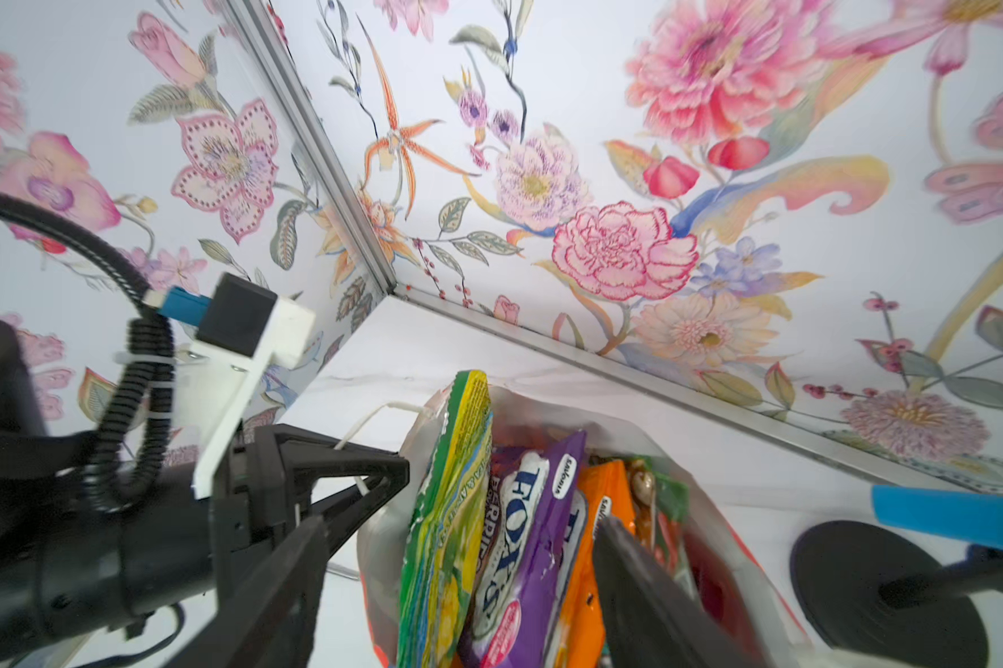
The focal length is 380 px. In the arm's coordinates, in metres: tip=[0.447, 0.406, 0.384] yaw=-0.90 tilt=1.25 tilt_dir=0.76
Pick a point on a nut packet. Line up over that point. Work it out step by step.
Nut packet: at (578, 641)
Where the gripper would land: (518, 622)
Offset right in the picture ≈ 0.026 m
Offset up in the picture ≈ -0.006 m
Picture right, in the arm's axes = (cos(yaw), sin(yaw)) = (cos(-0.90), sin(-0.90)) = (0.622, -0.783)
Picture up, in the arm's axes = (-sin(yaw), cos(yaw)) = (0.783, 0.622)
Move = offset right * picture right + offset up * picture up = 0.026 * (0.622, -0.783) + (-0.006) * (0.783, 0.622) = (0.011, -0.024) m
Target = tip + move = (0.447, 0.406) + (0.011, -0.024) = (0.458, 0.382) m
Length of the move = sqrt(0.011^2 + (-0.024)^2) = 0.026 m
Lined up to begin with (within 0.02 m)? 0.026 >= 0.02, so no
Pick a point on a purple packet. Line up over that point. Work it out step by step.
Purple packet: at (502, 643)
Where the gripper would land: (518, 622)
Offset right in the picture ≈ -0.008 m
Offset up in the picture ≈ -0.007 m
Picture right, in the arm's axes = (cos(yaw), sin(yaw)) = (cos(-0.90), sin(-0.90)) = (0.622, -0.783)
Picture up, in the arm's axes = (-sin(yaw), cos(yaw)) = (0.783, 0.622)
Move = offset right * picture right + offset up * picture up = -0.008 * (0.622, -0.783) + (-0.007) * (0.783, 0.622) = (-0.010, 0.002) m
Target = tip + move = (0.447, 0.406) + (-0.010, 0.002) = (0.437, 0.408) m
Length of the move = sqrt((-0.010)^2 + 0.002^2) = 0.010 m
Lined up to begin with (within 0.02 m)? 0.010 < 0.02, so yes
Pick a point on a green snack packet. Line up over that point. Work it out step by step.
Green snack packet: at (449, 506)
Where the gripper would land: (518, 622)
Offset right in the picture ≈ -0.023 m
Offset up in the picture ≈ 0.037 m
Picture right, in the arm's axes = (cos(yaw), sin(yaw)) = (cos(-0.90), sin(-0.90)) = (0.622, -0.783)
Picture up, in the arm's axes = (-sin(yaw), cos(yaw)) = (0.783, 0.622)
Move = offset right * picture right + offset up * picture up = -0.023 * (0.622, -0.783) + 0.037 * (0.783, 0.622) = (0.015, 0.041) m
Target = tip + move = (0.447, 0.406) + (0.015, 0.041) = (0.462, 0.447) m
Length of the move = sqrt(0.015^2 + 0.041^2) = 0.044 m
Lined up to begin with (within 0.02 m)? 0.044 >= 0.02, so no
